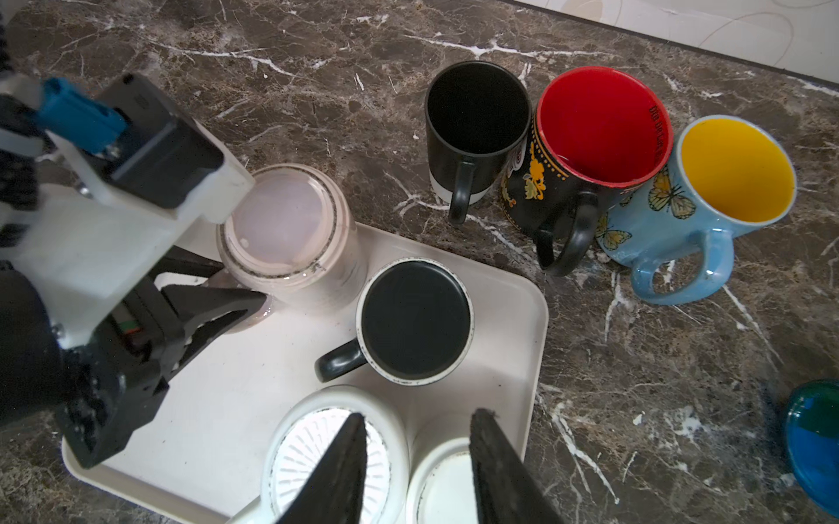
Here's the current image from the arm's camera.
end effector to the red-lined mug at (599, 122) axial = 0.236 m
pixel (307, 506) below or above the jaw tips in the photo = below
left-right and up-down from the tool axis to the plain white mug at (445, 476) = right 0.018 m, down 0.108 m
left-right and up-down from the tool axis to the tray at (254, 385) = left 0.149 m, down 0.131 m
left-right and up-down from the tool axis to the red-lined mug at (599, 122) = right 0.173 m, up 0.071 m
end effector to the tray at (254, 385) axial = 0.132 m
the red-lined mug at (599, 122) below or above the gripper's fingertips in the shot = above
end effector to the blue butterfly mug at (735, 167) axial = 0.181 m
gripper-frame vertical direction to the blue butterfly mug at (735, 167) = up
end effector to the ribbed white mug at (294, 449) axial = 0.051 m
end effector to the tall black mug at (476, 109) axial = 0.249 m
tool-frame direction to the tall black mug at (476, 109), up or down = up
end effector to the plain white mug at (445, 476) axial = 0.045 m
